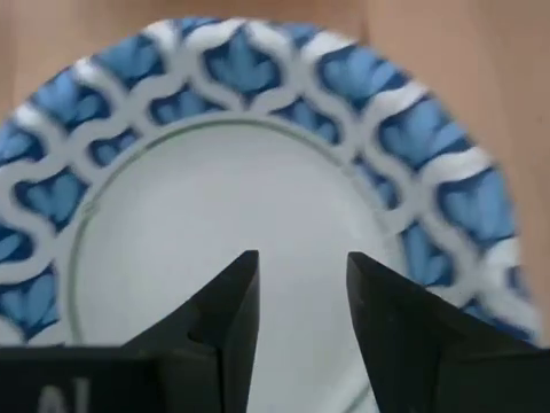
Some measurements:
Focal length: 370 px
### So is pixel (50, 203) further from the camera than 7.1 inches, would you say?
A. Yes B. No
B. No

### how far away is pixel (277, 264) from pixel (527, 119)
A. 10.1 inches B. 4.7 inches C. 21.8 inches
B. 4.7 inches

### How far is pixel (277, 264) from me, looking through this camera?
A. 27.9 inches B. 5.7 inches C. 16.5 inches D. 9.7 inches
B. 5.7 inches

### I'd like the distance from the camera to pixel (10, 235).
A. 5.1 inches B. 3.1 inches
A. 5.1 inches

